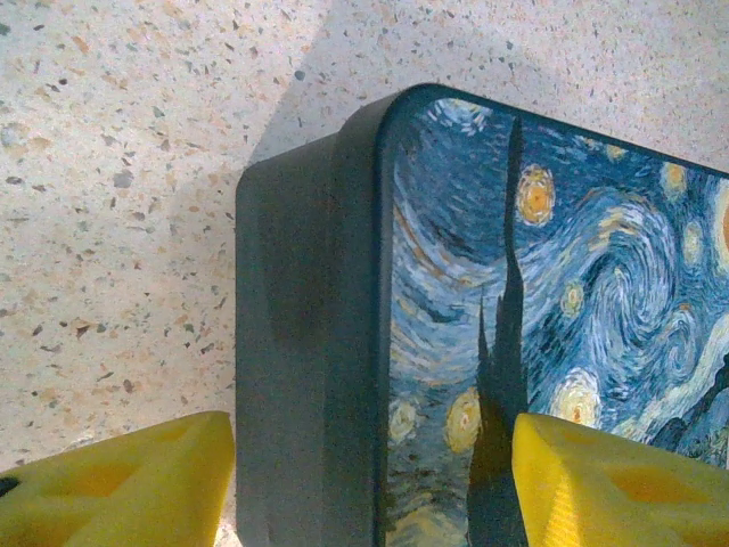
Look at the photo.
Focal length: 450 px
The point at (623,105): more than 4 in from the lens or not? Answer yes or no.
Yes.
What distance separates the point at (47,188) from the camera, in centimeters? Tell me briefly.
The depth of the point at (47,188) is 10.5 cm.
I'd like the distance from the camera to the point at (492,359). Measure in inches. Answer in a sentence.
From the viewpoint of this photo, the point at (492,359) is 3.3 in away.
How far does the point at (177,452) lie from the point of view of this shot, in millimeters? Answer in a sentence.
The camera is separated from the point at (177,452) by 72 mm.
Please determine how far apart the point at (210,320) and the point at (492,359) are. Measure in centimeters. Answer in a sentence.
In the real scene, the point at (210,320) and the point at (492,359) are separated by 8.3 cm, point to point.
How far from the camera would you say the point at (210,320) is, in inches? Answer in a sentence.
The camera is separated from the point at (210,320) by 5.1 in.
